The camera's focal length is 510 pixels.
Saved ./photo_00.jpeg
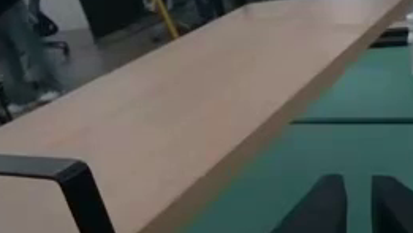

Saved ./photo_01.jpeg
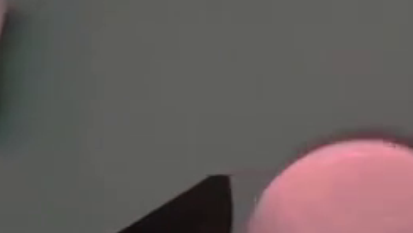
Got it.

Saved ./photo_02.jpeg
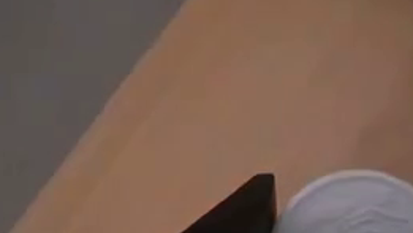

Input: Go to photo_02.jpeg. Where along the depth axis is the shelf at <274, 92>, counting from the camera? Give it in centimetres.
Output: 15.8
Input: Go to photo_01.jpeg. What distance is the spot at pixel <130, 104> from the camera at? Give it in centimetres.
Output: 24.1
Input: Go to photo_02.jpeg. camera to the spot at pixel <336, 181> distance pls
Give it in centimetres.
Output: 8.5
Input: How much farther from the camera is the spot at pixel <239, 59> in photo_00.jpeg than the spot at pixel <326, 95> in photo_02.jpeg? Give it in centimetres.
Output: 21.2
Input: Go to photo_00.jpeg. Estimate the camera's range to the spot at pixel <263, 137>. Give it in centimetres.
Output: 24.7
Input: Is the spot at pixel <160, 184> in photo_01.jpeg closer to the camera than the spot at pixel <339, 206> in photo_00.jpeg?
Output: Nope
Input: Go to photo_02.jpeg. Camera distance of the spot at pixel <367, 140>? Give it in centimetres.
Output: 14.8
